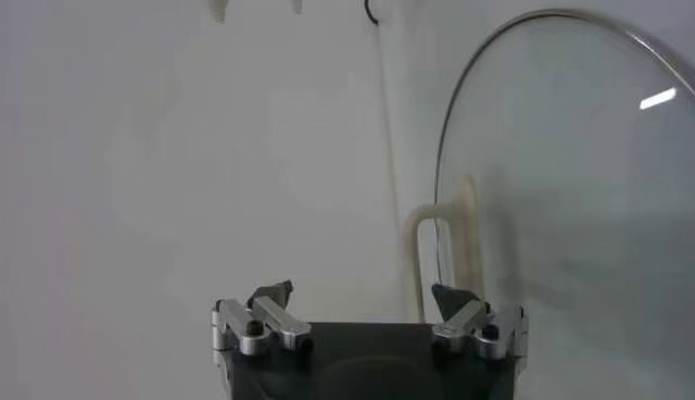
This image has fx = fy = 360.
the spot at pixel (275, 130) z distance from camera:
59.0 centimetres
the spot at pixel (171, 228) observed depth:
57.7 centimetres
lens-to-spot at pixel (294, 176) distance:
58.4 centimetres
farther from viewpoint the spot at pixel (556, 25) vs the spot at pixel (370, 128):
the spot at pixel (370, 128)
